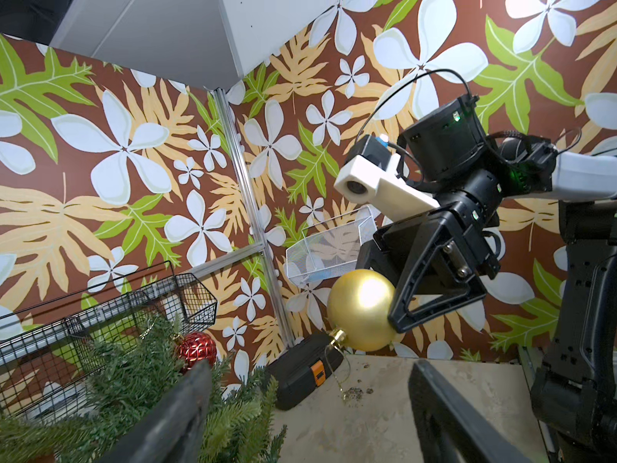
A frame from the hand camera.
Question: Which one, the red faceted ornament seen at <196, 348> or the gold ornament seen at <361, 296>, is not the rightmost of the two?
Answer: the red faceted ornament

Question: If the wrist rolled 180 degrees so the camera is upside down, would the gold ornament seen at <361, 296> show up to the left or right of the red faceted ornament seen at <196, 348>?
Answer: left

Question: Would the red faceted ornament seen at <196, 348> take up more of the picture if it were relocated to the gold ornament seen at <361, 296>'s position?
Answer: yes

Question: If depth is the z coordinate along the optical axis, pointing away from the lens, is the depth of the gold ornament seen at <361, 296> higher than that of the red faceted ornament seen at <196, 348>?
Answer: no

